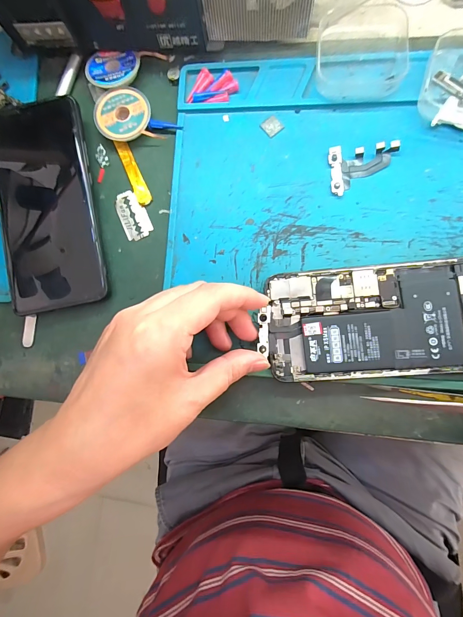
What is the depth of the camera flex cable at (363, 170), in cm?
21.7
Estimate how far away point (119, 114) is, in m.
0.235
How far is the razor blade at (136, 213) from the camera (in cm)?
24.0
